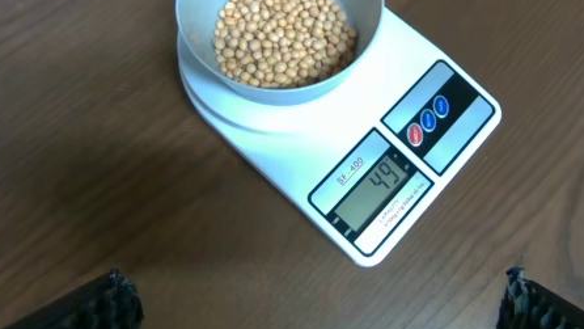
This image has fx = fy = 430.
Looking through the camera, the spot at (513, 57) is about 32.0cm away.
Between the spot at (85, 118) and the spot at (392, 300), the one closer to the camera is the spot at (392, 300).
Looking through the camera, the spot at (303, 205) is about 27.2cm away.
Measured from the camera, the spot at (563, 117) is 30.4cm away.
Measured from the camera, the spot at (140, 114) is 31.8cm away.
Seen from the camera, the spot at (506, 106) lies at a depth of 30.8cm.
The real-world distance between the spot at (563, 117) and the spot at (140, 114) is approximately 31.5cm.
The vector from the spot at (85, 118) to the spot at (513, 57) has a length of 32.8cm.
